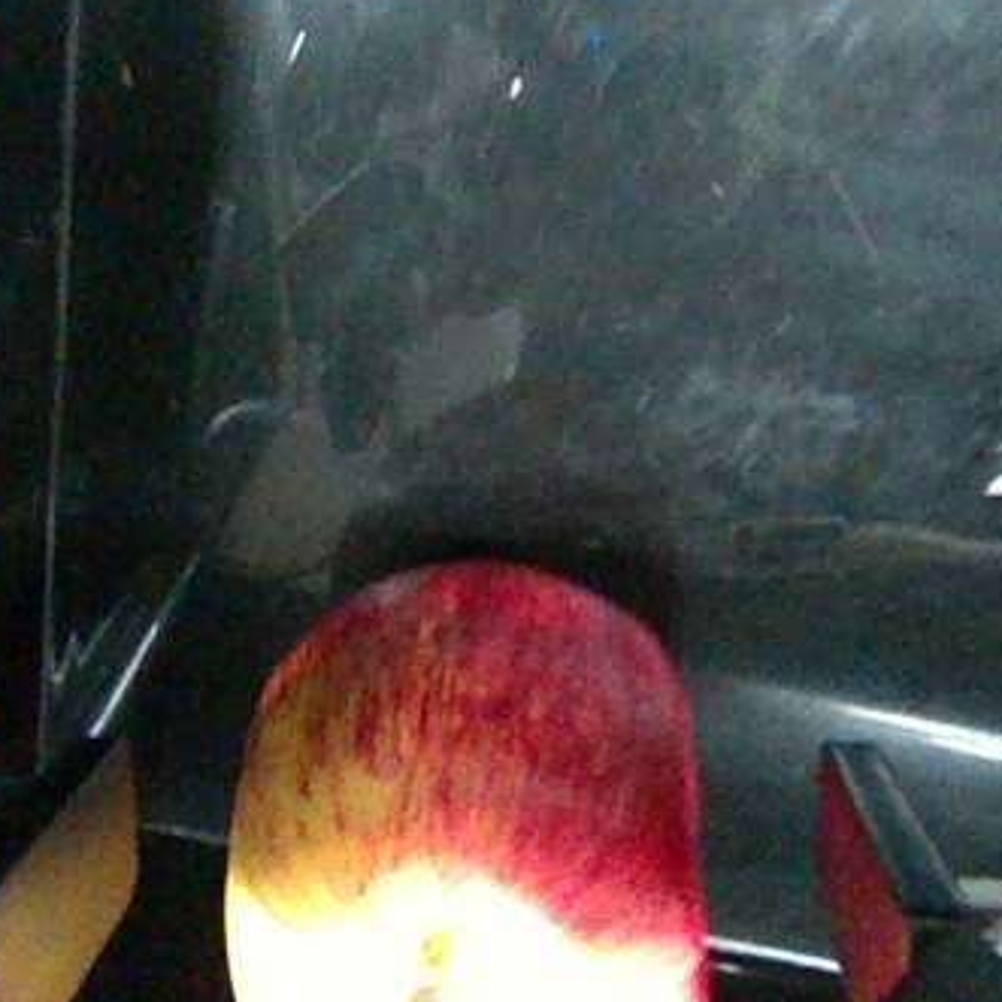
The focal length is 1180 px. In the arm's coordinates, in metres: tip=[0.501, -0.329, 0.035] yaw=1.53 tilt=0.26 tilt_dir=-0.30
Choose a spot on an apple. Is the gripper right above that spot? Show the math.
Apple: pixel (467, 818)
Where the gripper would land: (474, 807)
Offset right in the picture ~ 0.003 m
Offset up in the picture ~ 0.016 m
Picture right, in the arm's axes = (cos(yaw), sin(yaw)) = (cos(1.53), sin(1.53)) = (0.041, 0.999)
Picture up, in the arm's axes = (-sin(yaw), cos(yaw)) = (-0.999, 0.041)
Move = offset right * picture right + offset up * picture up = 0.003 * (0.041, 0.999) + 0.016 * (-0.999, 0.041) = (-0.016, 0.004) m
Target = tip + move = (0.501, -0.329) + (-0.016, 0.004) = (0.485, -0.325) m
Distance to move = sqrt((-0.016)**2 + 0.004**2) = 0.016 m
Lined up (within 0.02 m)? 0.016 < 0.02, so yes
